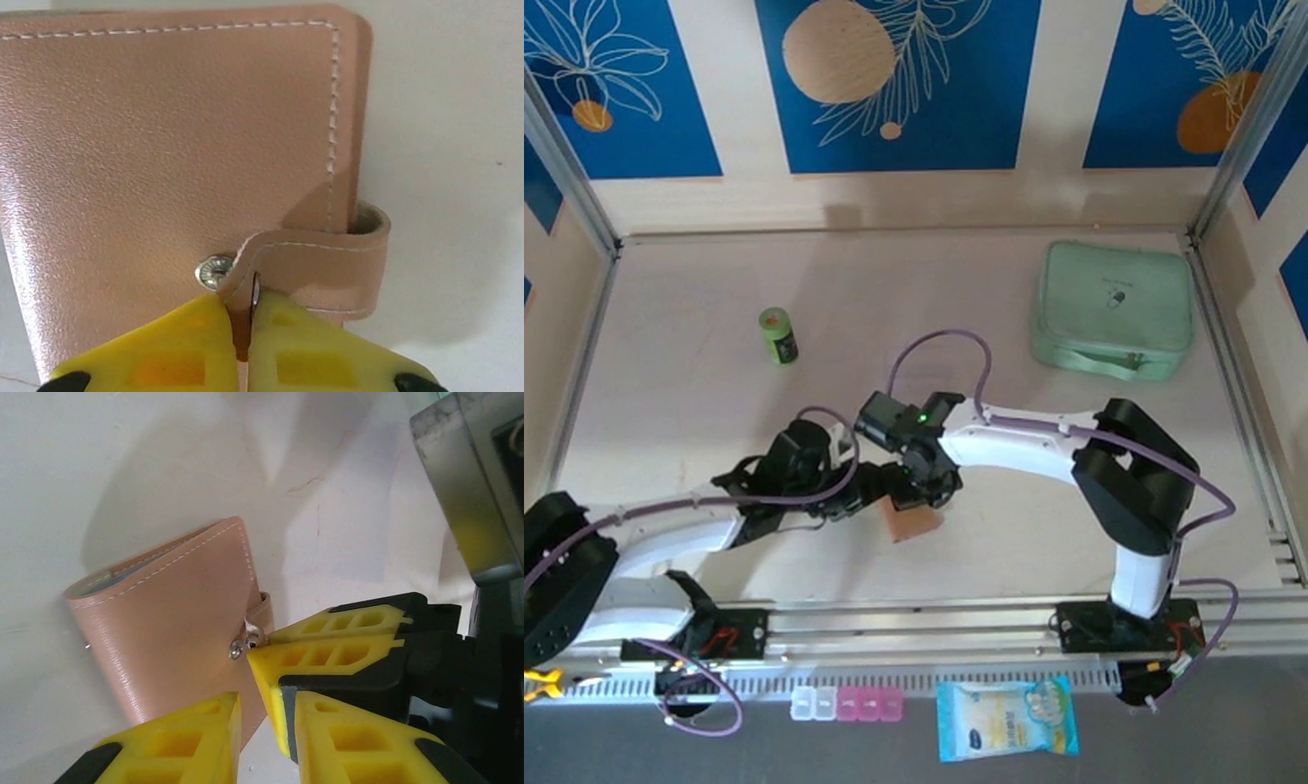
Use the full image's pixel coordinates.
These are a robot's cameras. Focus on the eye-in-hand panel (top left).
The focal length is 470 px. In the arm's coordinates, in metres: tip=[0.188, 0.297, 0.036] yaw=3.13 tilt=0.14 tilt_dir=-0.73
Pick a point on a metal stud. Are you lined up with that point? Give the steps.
Metal stud: at (215, 271)
Spot straight below the gripper: (252, 259)
Error right in the image ≈ -0.005 m
Error up in the image ≈ 0.009 m (as if seen from straight overhead; perspective puts the point's pixel below the landing spot)
Image right, in the arm's axes = (cos(yaw), sin(yaw)) = (cos(3.13), sin(3.13)) = (-1.000, 0.012)
Image up, in the arm's axes = (-sin(yaw), cos(yaw)) = (-0.012, -1.000)
Move = error right × image right + error up × image up = -0.005 × (-1.000, 0.012) + 0.009 × (-0.012, -1.000) = (0.005, -0.009) m
New position = tip + move = (0.188, 0.297) + (0.005, -0.009) = (0.193, 0.288) m
Distance to move = √(0.005² + (-0.009)²) = 0.010 m
Lined up (within 0.02 m)? 0.010 < 0.02, so yes
